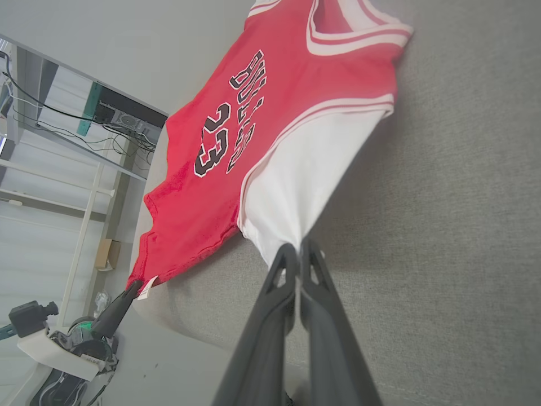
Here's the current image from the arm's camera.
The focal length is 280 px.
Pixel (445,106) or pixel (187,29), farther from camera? pixel (187,29)
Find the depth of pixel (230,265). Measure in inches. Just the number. 12.0
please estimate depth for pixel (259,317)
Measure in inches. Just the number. 2.7
